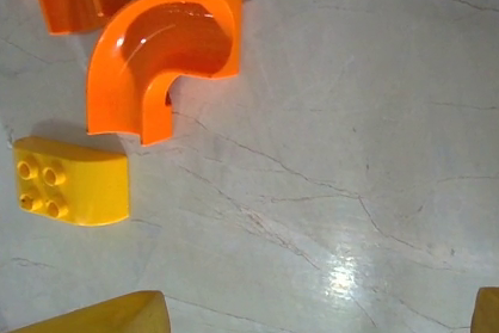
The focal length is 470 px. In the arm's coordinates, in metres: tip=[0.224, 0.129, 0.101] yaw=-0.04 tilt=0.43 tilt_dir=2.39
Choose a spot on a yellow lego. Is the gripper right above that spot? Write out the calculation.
Yellow lego: at (69, 182)
Going straight down, the gripper lands at: (398, 189)
Error right in the image ≈ -0.147 m
Error up in the image ≈ -0.005 m
Image right, in the arm's axes = (cos(yaw), sin(yaw)) = (cos(-0.04), sin(-0.04)) = (0.999, -0.040)
Image up, in the arm's axes = (-sin(yaw), cos(yaw)) = (0.040, 0.999)
Move = error right × image right + error up × image up = -0.147 × (0.999, -0.040) + (-0.005) × (0.040, 0.999) = (-0.147, 0.001) m
Goal = tip + move = (0.224, 0.129) + (-0.147, 0.001) = (0.077, 0.130) m
Distance to move = √((-0.147)² + 0.001²) = 0.147 m
Lined up (within 0.02 m)? 0.147 ≥ 0.02, so no
